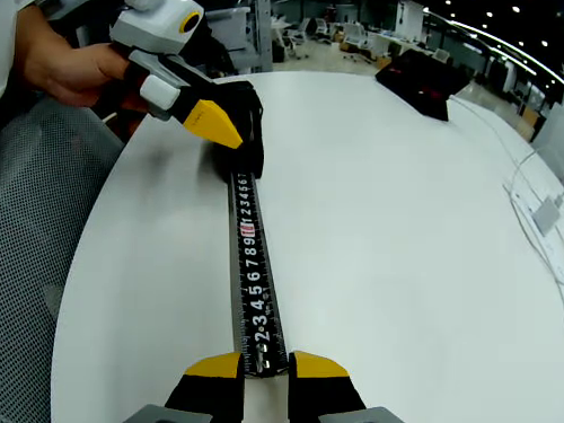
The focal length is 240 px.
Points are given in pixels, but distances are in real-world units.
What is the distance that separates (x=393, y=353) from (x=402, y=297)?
0.138ft

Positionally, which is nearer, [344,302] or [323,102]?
[344,302]

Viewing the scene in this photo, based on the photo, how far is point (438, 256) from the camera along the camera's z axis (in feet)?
0.561

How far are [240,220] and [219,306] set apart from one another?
62 millimetres

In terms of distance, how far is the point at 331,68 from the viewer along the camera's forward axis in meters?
2.823

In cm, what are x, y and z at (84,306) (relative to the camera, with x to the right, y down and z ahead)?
(-16.2, 7.4, 13.4)

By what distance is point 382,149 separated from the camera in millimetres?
263

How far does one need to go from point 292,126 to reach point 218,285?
0.702 feet

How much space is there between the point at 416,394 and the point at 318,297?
0.101m

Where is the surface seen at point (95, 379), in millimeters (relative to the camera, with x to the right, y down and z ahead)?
(-133, 117, 98)

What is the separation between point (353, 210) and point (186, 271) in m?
0.145

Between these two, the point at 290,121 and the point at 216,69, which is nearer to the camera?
the point at 290,121

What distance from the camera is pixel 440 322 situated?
0.443 feet

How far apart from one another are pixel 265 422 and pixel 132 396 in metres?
0.090

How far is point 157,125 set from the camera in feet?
1.065

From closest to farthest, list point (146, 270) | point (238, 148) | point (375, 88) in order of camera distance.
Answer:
point (146, 270) < point (238, 148) < point (375, 88)

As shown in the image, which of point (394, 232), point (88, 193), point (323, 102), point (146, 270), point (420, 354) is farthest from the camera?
point (323, 102)

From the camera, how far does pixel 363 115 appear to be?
319 mm

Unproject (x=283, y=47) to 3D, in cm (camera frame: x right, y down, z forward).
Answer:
(6.8, -264.2, 319.6)

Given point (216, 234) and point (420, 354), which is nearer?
point (420, 354)

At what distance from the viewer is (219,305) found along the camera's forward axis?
14.6 cm

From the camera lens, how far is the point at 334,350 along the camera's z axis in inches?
5.04

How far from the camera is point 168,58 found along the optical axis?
0.200m
